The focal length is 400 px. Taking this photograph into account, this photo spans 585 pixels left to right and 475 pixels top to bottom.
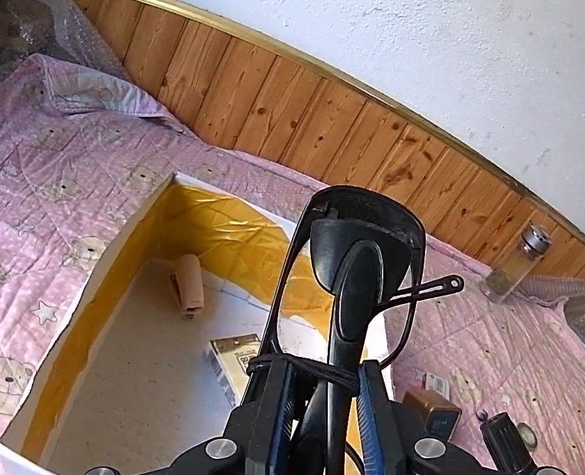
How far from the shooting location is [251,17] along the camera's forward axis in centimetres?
64.4

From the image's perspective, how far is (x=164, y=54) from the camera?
0.674m

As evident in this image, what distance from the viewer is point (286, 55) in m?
0.673

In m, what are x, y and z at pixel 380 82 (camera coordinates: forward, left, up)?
(0.697, -0.158, 0.291)

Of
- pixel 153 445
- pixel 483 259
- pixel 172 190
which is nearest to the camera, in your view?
pixel 153 445

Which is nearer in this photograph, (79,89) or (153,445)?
(153,445)

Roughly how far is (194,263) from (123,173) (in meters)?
0.238

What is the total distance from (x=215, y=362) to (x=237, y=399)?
4.3cm

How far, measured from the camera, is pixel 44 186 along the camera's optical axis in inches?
17.89

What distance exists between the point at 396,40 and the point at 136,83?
49.4 centimetres

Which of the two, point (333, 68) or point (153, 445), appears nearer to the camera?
point (153, 445)

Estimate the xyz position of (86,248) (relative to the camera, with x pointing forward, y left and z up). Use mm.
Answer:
(413, 234, -9)

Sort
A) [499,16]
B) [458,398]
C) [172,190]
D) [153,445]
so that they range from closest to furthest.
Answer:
[153,445] < [172,190] < [458,398] < [499,16]

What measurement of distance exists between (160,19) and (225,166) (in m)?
0.314

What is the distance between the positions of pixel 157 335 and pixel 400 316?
0.370m

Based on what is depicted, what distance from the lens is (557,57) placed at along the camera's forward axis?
2.033ft

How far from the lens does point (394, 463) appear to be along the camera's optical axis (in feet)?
0.232

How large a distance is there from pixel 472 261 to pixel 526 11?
572mm

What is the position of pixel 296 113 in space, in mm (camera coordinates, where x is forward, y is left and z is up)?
(733, -4, 233)

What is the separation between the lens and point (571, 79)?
64.0cm

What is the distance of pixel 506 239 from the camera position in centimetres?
84.7

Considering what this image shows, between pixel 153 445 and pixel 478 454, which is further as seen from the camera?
pixel 478 454

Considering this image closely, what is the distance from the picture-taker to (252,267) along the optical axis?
43.9cm
